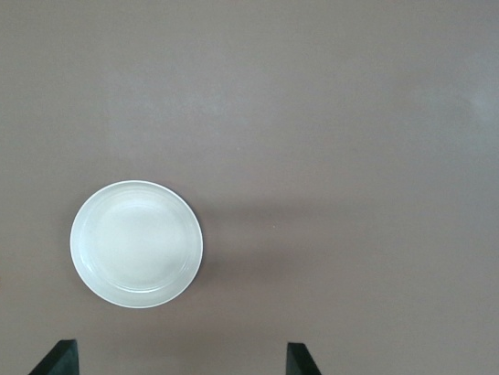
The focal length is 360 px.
1. how far ahead along the gripper direction is the beige plate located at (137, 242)
[a] 20.7 cm
[b] 38.7 cm
[b]
2. Operator check: the beige plate left or right of TCP?
[a] right
[b] left
[b]
